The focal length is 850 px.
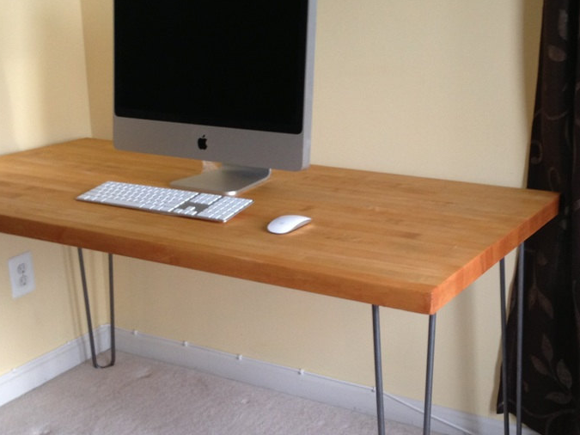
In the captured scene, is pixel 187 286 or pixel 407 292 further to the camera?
pixel 187 286

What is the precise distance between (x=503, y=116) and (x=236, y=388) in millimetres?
1125

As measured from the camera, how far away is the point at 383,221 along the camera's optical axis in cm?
167

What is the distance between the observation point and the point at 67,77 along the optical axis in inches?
98.9

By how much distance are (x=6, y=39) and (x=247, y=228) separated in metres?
1.08

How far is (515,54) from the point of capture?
6.14 feet

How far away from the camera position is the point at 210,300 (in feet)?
8.26

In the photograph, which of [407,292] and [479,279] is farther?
[479,279]

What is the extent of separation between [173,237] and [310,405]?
3.21ft

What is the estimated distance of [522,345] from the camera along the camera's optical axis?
6.48 ft

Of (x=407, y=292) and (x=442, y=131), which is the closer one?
(x=407, y=292)

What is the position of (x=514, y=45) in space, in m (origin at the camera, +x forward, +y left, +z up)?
(1.87, -0.50, 0.39)

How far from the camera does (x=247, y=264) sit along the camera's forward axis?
1.46 metres

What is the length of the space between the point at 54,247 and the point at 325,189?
3.35 ft

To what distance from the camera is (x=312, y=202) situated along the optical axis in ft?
5.95

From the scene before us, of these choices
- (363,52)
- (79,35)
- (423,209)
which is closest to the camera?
(423,209)

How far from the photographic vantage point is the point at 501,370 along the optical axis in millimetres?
2080

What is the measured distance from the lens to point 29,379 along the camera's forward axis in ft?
8.22

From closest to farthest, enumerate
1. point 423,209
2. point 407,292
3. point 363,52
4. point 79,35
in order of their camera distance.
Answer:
point 407,292 → point 423,209 → point 363,52 → point 79,35

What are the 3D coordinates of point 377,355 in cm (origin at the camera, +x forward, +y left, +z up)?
(145, -15, -24)

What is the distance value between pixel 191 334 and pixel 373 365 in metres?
0.62

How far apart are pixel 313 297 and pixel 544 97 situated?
0.86 m

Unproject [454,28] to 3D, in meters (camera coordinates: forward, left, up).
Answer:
(1.93, -0.38, 0.43)
